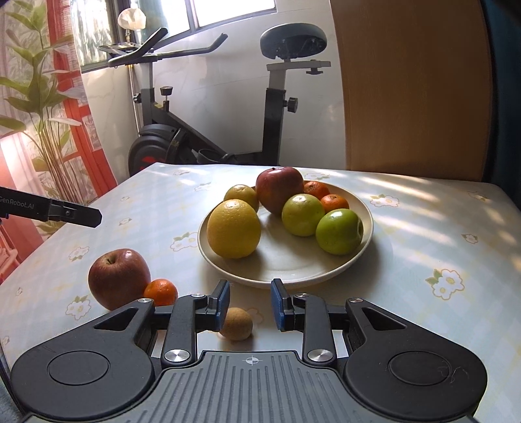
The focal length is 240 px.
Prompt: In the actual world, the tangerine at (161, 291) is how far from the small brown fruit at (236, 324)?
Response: It's about 7.7 centimeters.

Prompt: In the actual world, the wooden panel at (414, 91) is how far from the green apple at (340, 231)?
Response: It's about 33.6 centimeters.

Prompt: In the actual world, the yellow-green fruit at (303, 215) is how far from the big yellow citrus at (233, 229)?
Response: It's about 7.5 centimeters.

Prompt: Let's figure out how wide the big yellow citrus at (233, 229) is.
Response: 5.7 centimeters wide.

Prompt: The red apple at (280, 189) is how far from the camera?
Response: The camera is 28.1 centimeters from the red apple at (280, 189).

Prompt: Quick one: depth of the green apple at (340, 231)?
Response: It's 21.1 centimeters away.

